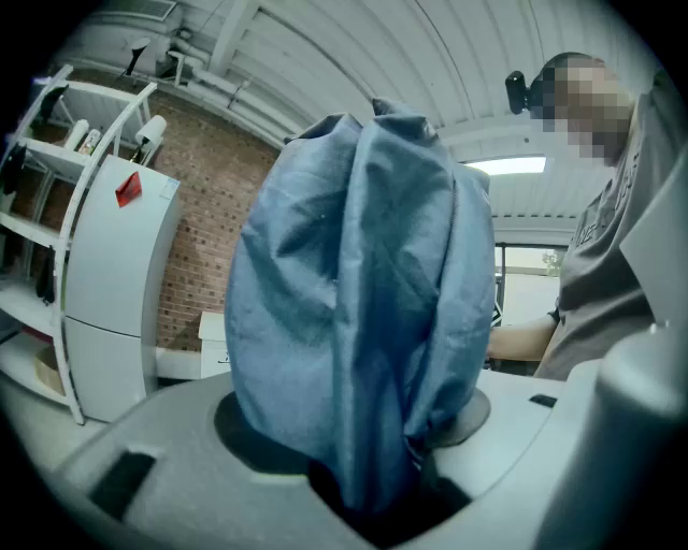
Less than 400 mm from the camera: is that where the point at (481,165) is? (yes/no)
No.
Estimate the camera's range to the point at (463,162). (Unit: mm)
Roughly 1195 mm.
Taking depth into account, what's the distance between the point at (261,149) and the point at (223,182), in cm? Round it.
Roughly 56 cm.
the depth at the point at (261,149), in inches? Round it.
Roughly 53 in.
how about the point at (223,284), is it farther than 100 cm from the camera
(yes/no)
Yes.
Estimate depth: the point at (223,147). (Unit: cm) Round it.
Roughly 107 cm.
